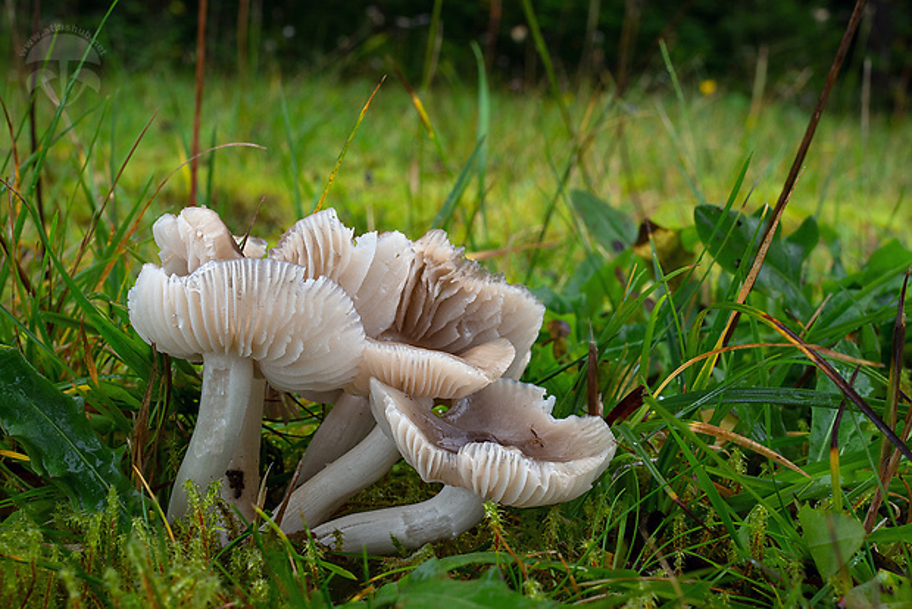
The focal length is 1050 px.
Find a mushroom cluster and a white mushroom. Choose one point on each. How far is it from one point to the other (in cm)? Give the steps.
Mushroom cluster: at (367, 371), depth ≈ 21.7 cm
White mushroom: at (412, 344), depth ≈ 23.9 cm
Difference in the image plane ≈ 1.0 cm
Depth difference = 23.9 - 21.7 = 2.2 cm
Straight-line distance = √(difference in the image plane² + depth difference²) = √(1.0² + 2.2²) = 2.4 cm
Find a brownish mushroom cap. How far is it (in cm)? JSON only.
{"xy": [497, 442], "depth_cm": 22.9}
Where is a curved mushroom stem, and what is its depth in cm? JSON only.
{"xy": [405, 524], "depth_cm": 22.8}
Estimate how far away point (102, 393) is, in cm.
24.1
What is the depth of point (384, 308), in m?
0.229
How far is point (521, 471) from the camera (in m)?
0.206
